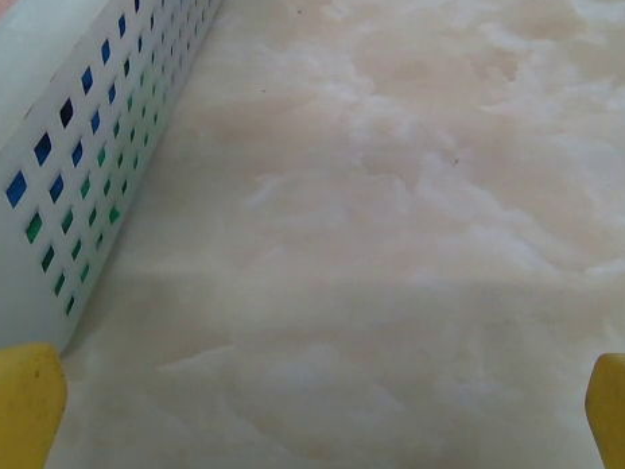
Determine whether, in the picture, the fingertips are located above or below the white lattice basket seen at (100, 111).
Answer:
Below.
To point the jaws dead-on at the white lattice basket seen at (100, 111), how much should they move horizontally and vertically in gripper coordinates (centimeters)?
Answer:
Left by 6cm / up by 3cm.
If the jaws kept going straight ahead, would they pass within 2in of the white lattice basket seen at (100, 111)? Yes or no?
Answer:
No
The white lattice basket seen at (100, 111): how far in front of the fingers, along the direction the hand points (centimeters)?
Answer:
Roughly 6cm.
